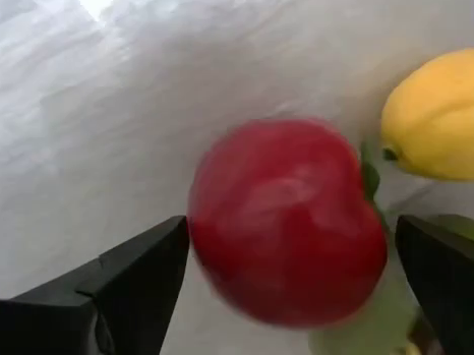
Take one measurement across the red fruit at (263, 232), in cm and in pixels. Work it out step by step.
Actual size ≈ 5.3 cm
Endpoints: (196, 259), (363, 194)
Size in pixels = sqrt((363 - 196)^2 + (259 - 194)^2) = 179 px
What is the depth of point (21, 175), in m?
0.125
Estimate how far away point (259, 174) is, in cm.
9.0
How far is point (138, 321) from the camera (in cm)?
7.3
